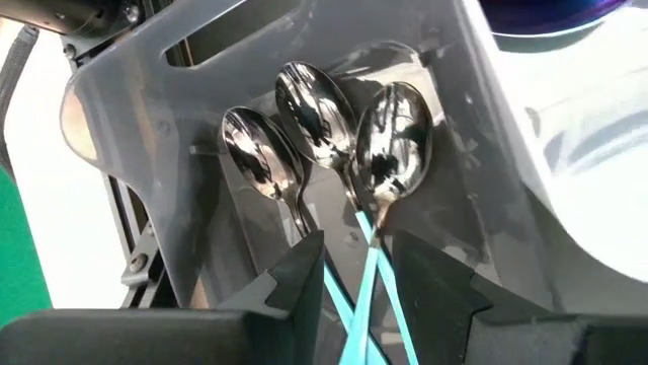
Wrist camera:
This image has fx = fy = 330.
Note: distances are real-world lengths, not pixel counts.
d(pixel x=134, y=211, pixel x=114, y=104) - 8.3 cm.
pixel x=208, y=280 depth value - 16.2 cm.
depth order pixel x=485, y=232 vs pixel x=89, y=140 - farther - Pixel x=485, y=232.
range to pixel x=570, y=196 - 14.3 cm.
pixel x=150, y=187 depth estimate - 14.8 cm.
